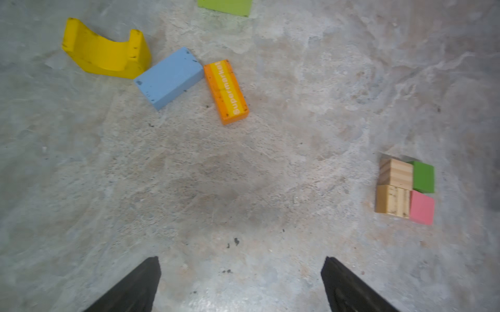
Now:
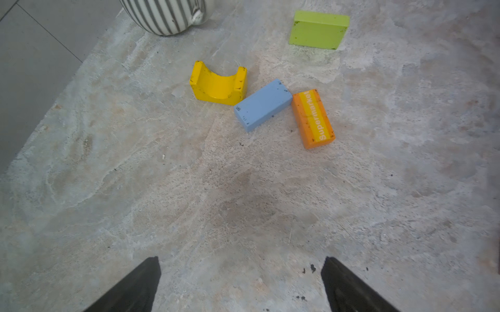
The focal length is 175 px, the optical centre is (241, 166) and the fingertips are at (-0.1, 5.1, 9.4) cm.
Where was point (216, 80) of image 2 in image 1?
[106, 46]
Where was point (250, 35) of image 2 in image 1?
out of view
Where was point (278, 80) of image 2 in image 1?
[186, 48]
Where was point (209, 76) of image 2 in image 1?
[95, 40]
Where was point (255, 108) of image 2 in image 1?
[160, 81]
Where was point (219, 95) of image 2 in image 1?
[113, 65]
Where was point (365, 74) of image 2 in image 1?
[276, 45]
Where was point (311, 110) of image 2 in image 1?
[223, 83]
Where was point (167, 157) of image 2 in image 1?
[51, 149]
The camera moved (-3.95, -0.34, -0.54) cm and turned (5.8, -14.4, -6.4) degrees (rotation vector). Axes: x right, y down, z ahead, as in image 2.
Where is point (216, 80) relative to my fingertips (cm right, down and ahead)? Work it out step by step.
In image 1: (106, 46)
Lens distortion: small
With the camera's turn undone = (106, 46) rotated by (-5.8, 14.4, 6.4) degrees = (181, 74)
Shift in x = 181 - 216 = -35 px
Pixels from centre = 181 - 241 = -60 px
Depth = (focal length * move right - pixels from centre * move ahead) / shift = (175 * (-3.95) - (-60) * (-0.54)) / (-35) = (-691.25 - 32.4) / (-35) = -723.65 / (-35) = 20.7 cm
Right of the camera ~ -3.1 cm
Down from the camera ~ -9.5 cm
Offset = (right, down, depth) - fingertips = (-3.1, -9.5, 20.7) - (-0.1, 5.1, 9.4) = (-3.0, -14.6, 11.3) cm
Between the fingers? no
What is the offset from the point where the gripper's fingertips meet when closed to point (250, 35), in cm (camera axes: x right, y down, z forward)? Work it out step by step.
In image 1: out of view, so can't triangulate
Estimated depth ~ 23.5 cm
Right of the camera ~ 1.2 cm
Down from the camera ~ -16.5 cm
Offset = (right, down, depth) - fingertips = (1.2, -16.5, 23.5) - (-0.1, 5.1, 9.4) = (1.3, -21.6, 14.1) cm
Between the fingers? no
